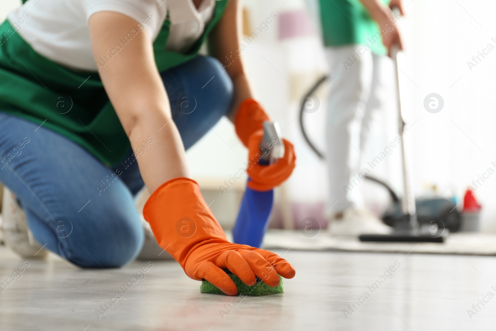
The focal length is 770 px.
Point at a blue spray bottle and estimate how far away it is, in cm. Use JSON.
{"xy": [258, 199], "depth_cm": 138.5}
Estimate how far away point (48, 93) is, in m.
1.377
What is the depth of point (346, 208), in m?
2.161
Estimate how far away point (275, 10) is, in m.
3.508
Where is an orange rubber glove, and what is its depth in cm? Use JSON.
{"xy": [207, 239], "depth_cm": 106.6}
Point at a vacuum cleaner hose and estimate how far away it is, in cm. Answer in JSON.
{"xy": [319, 152], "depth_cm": 307.9}
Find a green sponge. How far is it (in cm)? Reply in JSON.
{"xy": [243, 287], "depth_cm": 102.1}
